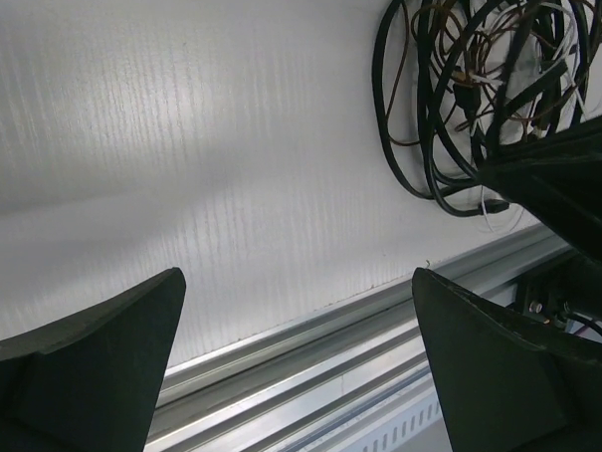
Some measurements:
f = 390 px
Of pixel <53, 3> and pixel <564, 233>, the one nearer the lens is pixel <53, 3>.
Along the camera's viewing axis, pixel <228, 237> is 20 centimetres out.
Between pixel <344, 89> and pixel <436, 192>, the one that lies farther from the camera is pixel <436, 192>.
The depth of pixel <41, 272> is 16 centimetres.
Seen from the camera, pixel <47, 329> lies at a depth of 9 centimetres.
